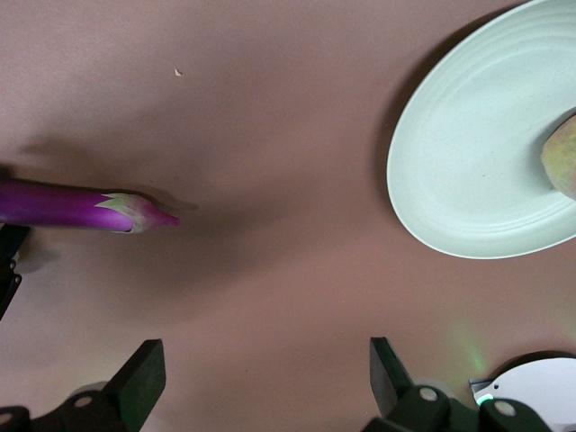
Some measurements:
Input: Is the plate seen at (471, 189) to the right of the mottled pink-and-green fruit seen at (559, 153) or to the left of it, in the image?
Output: left
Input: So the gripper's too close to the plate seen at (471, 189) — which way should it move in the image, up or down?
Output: down
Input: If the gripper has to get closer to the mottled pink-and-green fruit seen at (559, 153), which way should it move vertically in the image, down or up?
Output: up
